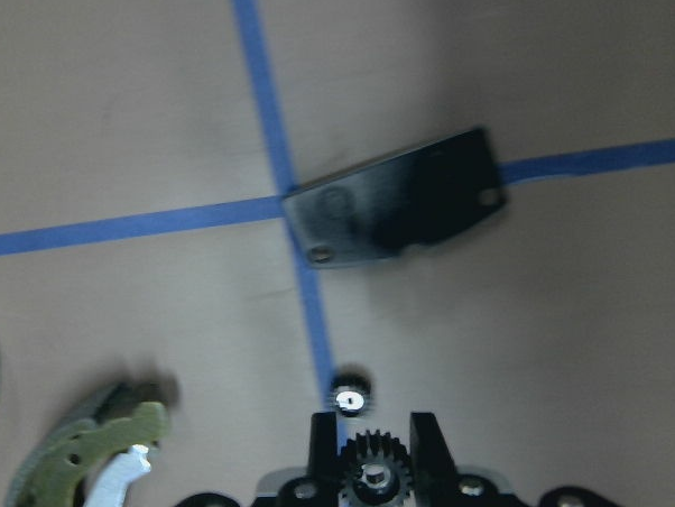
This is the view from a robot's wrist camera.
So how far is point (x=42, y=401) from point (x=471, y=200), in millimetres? 236 millimetres
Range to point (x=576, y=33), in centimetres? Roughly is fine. 20 centimetres
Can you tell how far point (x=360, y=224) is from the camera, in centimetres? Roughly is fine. 22 centimetres
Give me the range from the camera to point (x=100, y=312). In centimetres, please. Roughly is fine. 25 centimetres
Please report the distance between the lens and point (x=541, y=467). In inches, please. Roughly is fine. 10 inches
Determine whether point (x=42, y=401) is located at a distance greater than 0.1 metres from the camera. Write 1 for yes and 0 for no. 1
